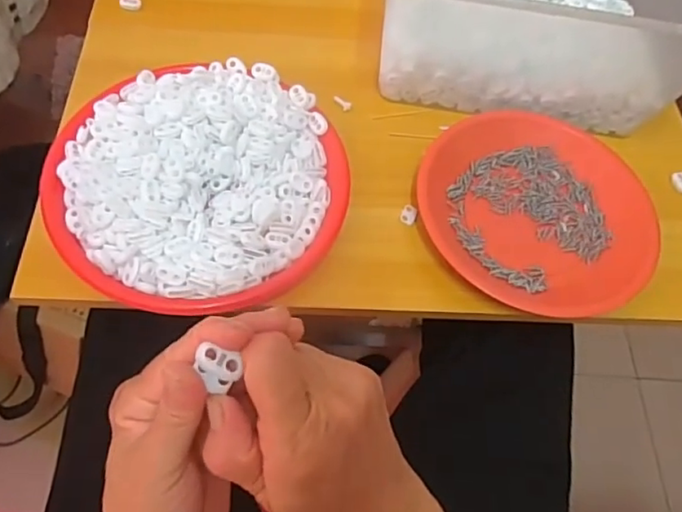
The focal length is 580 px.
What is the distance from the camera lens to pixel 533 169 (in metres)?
0.53

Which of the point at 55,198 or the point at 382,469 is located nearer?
the point at 382,469

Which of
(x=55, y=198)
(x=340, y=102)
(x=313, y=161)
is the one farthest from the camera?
(x=340, y=102)

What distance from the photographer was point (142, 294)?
16.45 inches

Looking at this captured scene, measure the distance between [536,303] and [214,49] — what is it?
1.296ft

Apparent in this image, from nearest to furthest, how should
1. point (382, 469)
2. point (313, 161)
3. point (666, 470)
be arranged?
point (382, 469) < point (313, 161) < point (666, 470)

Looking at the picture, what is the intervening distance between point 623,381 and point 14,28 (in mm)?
1009

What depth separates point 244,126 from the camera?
1.560 feet

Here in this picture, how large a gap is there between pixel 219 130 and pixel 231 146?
0.02 metres

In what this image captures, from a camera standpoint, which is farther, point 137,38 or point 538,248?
point 137,38

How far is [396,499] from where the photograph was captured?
287 mm

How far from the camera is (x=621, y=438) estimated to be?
93.4 cm

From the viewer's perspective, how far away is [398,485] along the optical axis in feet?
0.95

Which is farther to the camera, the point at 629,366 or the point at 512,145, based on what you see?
the point at 629,366

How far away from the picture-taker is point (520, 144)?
53.1 cm

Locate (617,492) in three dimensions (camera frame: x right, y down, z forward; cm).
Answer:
(40.1, 34.4, 89.3)

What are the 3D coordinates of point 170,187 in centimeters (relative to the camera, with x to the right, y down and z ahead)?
(-13.5, -5.4, 44.4)

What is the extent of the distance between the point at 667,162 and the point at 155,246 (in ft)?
1.55

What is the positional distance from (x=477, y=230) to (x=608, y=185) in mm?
126

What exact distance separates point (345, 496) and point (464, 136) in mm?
340

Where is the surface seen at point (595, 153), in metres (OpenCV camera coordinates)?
(0.223, -0.091, 0.518)

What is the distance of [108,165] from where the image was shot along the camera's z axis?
0.44 meters

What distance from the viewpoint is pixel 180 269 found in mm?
419
